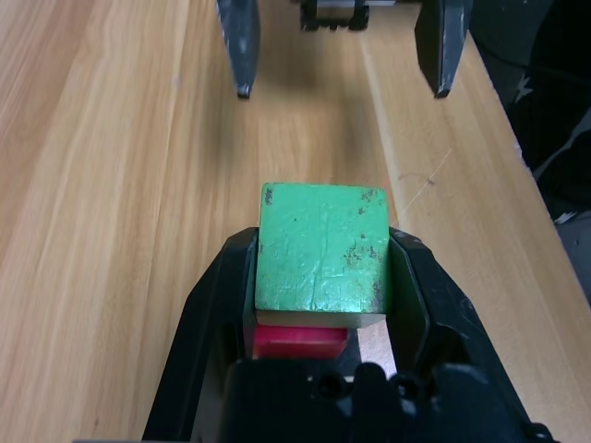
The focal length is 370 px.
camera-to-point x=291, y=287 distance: 10.0 cm
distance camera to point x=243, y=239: 10.6 cm
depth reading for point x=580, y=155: 79.0 cm
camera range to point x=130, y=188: 21.6 cm
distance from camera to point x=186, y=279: 18.9 cm
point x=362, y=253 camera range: 10.4 cm
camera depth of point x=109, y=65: 26.9 cm
